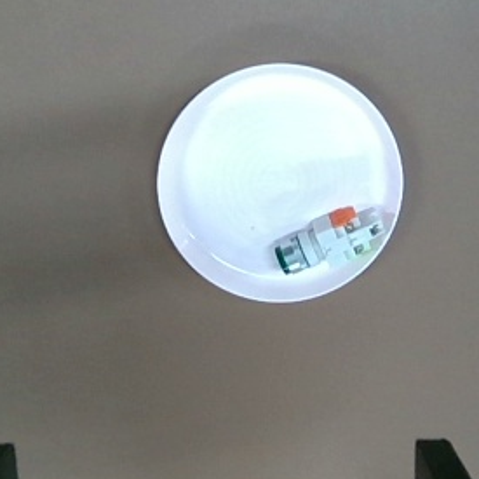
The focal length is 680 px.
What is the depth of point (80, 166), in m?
0.522
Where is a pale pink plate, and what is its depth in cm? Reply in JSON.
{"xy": [258, 164], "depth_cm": 51.4}
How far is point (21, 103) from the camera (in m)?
0.509
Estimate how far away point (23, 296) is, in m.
0.552
